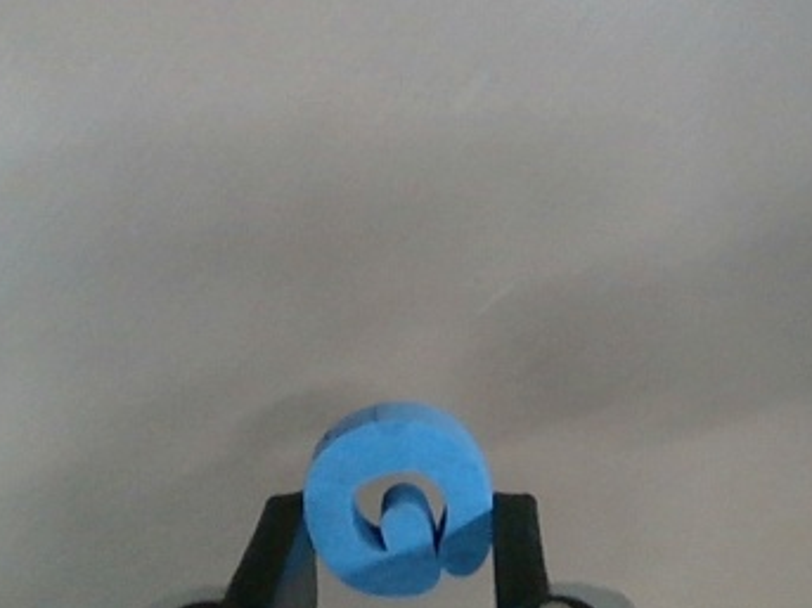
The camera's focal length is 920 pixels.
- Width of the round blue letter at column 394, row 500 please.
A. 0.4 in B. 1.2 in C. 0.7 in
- B
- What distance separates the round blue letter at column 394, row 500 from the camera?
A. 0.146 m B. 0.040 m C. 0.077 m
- A
